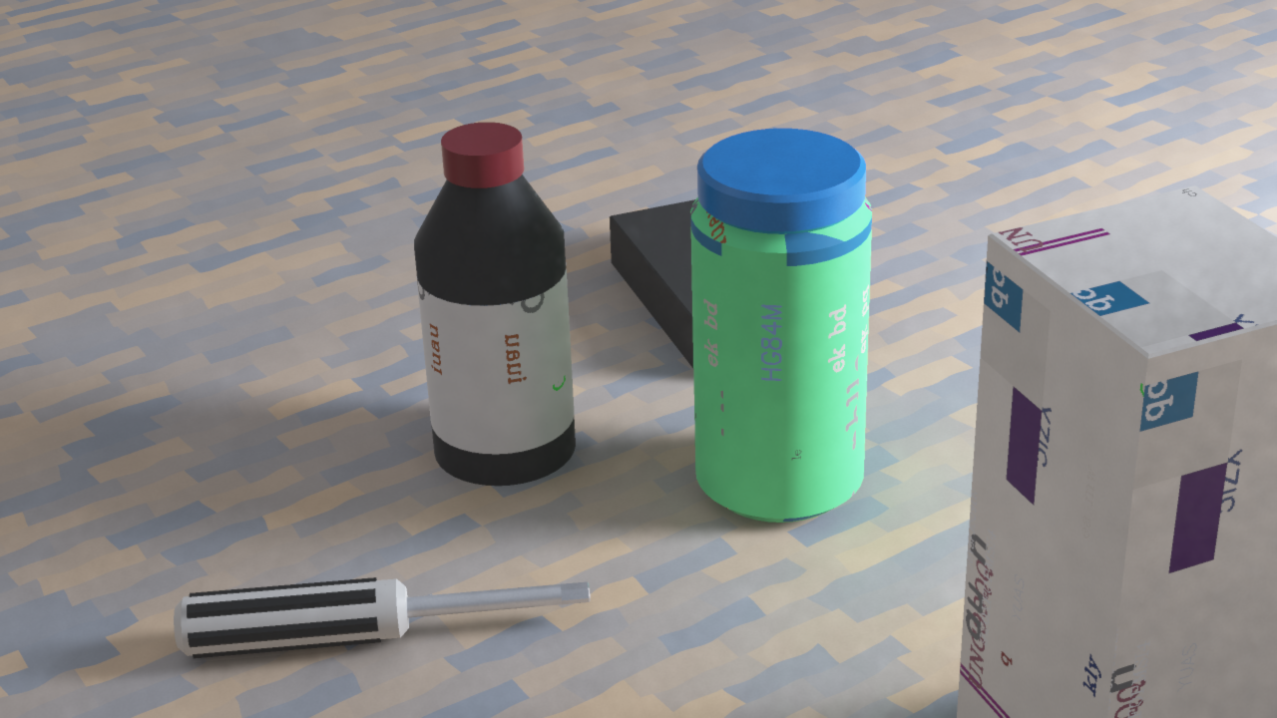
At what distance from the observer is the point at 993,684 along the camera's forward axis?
0.628 meters

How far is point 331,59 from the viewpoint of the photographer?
1.175m

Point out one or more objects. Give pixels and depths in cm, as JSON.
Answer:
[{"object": "bottle", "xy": [494, 315], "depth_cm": 74.9}]

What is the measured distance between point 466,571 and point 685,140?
1.267ft

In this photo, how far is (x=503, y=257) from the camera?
741 millimetres

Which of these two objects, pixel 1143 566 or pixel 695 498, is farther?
pixel 695 498

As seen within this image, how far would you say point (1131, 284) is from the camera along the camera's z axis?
53.9 cm

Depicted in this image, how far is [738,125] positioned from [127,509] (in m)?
0.429

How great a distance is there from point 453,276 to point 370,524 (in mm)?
102

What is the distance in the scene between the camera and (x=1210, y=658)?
0.574 meters

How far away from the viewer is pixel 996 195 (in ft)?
3.263

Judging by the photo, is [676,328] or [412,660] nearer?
[412,660]

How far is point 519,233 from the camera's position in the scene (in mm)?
743

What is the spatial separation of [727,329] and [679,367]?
0.470ft

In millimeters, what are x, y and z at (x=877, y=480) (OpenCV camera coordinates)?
(93, 47, 784)

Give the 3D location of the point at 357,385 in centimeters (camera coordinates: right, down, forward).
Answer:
(-11.9, 1.1, 85.7)

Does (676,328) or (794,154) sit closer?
(794,154)

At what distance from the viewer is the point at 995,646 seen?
2.038 feet
